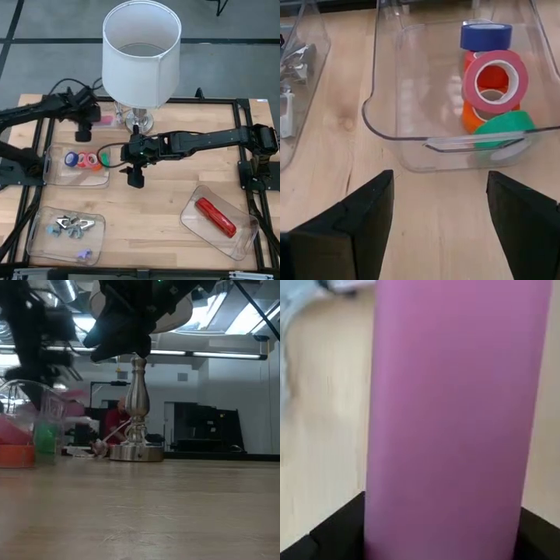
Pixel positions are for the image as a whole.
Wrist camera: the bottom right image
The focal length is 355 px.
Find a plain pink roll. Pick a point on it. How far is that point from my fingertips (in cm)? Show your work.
Where the fingertips would meet: at (424, 506), depth ~ 11.0 cm
Plain pink roll: at (459, 408), depth ~ 6.3 cm
Ahead = object depth - fingertip depth = 6.3 - 11.0 = -4.7 cm
Right of the fingertips ~ 0.2 cm
Down from the fingertips ~ -2.5 cm
Total distance = sqrt(ahead**2 + right**2 + down**2) = sqrt((-4.7)**2 + 0.2**2 + (-2.5)**2) = 5.3 cm
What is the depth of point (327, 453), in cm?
23.1
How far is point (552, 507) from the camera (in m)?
0.192
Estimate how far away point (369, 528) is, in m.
0.073
